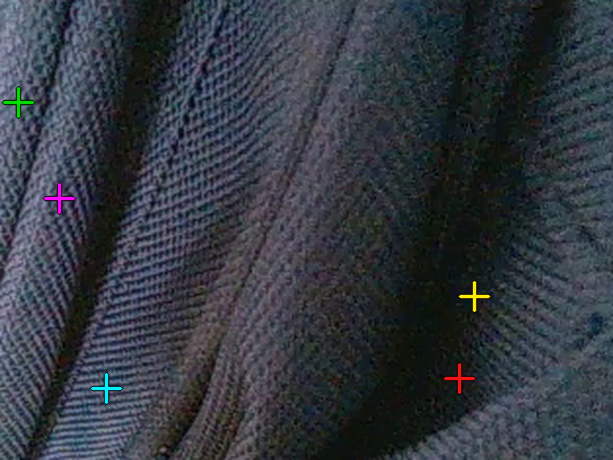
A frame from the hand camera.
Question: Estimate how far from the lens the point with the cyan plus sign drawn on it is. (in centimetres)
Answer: About 8.8 cm.

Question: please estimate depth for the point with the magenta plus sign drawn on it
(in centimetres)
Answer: About 8.0 cm from the camera.

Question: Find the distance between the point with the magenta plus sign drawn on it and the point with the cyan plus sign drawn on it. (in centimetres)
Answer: Approximately 2.4 cm.

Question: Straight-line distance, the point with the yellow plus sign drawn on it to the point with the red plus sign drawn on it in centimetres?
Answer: I get 0.8 cm.

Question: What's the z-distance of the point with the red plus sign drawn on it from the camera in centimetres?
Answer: Depth: 7.2 cm.

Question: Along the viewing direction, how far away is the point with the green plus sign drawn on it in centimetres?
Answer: About 7.9 cm.

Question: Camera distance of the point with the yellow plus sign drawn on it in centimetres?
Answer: 7.1 cm.

